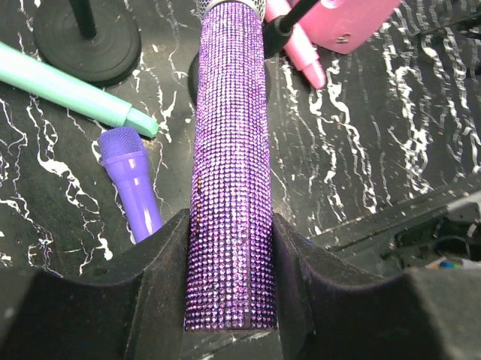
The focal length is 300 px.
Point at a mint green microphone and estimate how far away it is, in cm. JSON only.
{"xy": [71, 89], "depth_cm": 29.9}
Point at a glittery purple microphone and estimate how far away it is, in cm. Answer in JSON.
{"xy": [230, 172], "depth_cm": 12.6}
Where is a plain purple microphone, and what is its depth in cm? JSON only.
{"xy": [134, 180], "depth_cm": 30.9}
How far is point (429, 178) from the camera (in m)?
0.50
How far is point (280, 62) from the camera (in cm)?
41.1
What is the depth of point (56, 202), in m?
0.32
